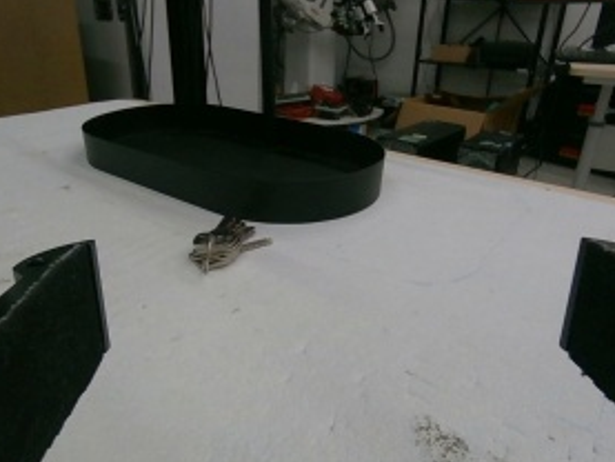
Q1. What's the length of the vector from the tray at (234, 161) to the spot at pixel (371, 283)?
1. 8.8 inches 2. 17.5 inches
A1. 1. 8.8 inches

Q2. What's the distance from my viewpoint to the tray at (234, 161)?
1. 17.2 inches 2. 48.3 inches 3. 28.8 inches
A2. 1. 17.2 inches

Q3. Guess how far the spot at pixel (187, 221) is from the lens.
1. 12.5 inches 2. 25.1 inches 3. 50.1 inches 4. 6.3 inches
A3. 1. 12.5 inches

Q4. Which is closer to the camera if you compare the spot at pixel (498, 458) and the spot at pixel (147, 336)?
1. the spot at pixel (147, 336) 2. the spot at pixel (498, 458)
A4. 2. the spot at pixel (498, 458)

